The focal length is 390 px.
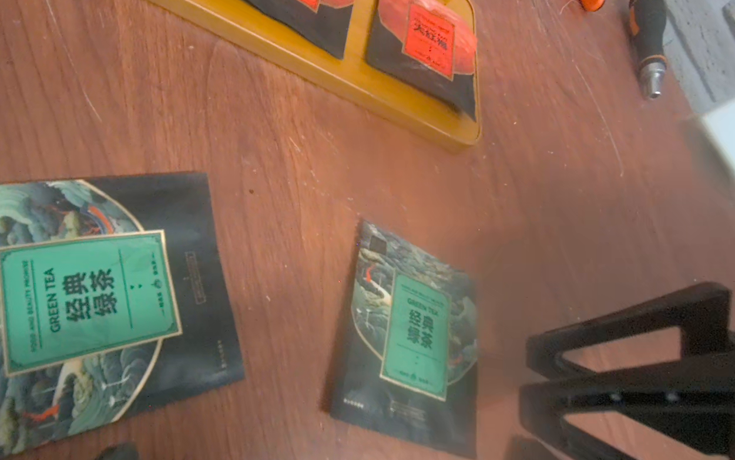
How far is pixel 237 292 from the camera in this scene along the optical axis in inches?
6.20

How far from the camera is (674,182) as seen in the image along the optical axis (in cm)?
44.3

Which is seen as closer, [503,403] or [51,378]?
[51,378]

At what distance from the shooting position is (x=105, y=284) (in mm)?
128

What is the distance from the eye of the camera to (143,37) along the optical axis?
0.552ft

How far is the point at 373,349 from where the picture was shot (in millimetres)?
183

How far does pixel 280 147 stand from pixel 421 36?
0.124m

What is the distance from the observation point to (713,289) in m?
0.184

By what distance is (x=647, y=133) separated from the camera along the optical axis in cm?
44.7

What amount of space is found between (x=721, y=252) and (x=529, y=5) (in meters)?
0.309

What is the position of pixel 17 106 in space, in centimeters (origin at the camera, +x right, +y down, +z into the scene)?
(-13.0, -4.3, 13.3)

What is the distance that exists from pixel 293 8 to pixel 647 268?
1.103ft

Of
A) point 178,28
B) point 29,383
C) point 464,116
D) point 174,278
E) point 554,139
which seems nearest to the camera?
point 29,383

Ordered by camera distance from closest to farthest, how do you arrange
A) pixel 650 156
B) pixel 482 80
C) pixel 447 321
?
1. pixel 447 321
2. pixel 482 80
3. pixel 650 156

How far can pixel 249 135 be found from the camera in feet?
0.600

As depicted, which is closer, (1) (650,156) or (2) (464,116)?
(2) (464,116)

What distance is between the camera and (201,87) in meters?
0.177

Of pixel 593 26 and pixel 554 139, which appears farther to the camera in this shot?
pixel 593 26

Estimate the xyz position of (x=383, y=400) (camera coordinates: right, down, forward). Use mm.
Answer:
(6, 71, 177)

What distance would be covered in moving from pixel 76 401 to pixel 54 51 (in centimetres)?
12.6

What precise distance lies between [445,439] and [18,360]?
17.3 centimetres

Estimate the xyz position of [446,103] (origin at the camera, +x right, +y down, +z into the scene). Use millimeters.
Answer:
(48, -75, 257)

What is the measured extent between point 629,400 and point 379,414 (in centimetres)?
9.3
